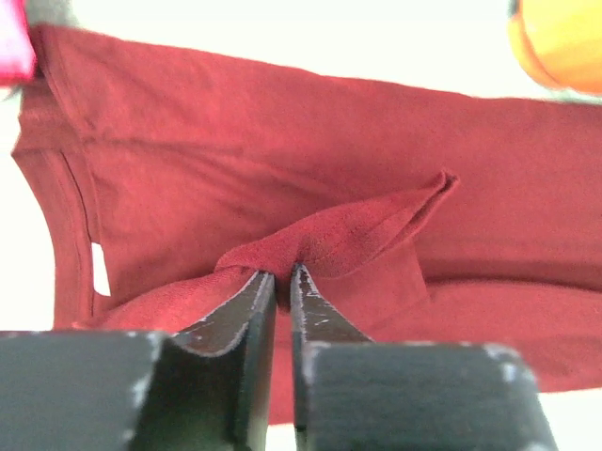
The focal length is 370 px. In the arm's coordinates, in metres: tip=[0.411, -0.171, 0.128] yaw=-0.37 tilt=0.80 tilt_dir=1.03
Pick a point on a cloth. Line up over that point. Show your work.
Cloth: at (210, 168)
Spot straight below the gripper: (265, 236)
Offset right in the picture ≈ -0.038 m
Offset up in the picture ≈ 0.048 m
Picture right, in the arm's axes = (cos(yaw), sin(yaw)) = (cos(-0.37), sin(-0.37)) = (0.932, -0.362)
Picture up, in the arm's axes = (-sin(yaw), cos(yaw)) = (0.362, 0.932)
Move = offset right × picture right + offset up × picture up = -0.038 × (0.932, -0.362) + 0.048 × (0.362, 0.932) = (-0.018, 0.058) m
Target = tip + move = (0.411, -0.171) + (-0.018, 0.058) = (0.393, -0.113) m
Length of the move = √((-0.018)² + 0.058²) = 0.061 m
Lined up before moving (within 0.02 m)? 0.061 ≥ 0.02, so no
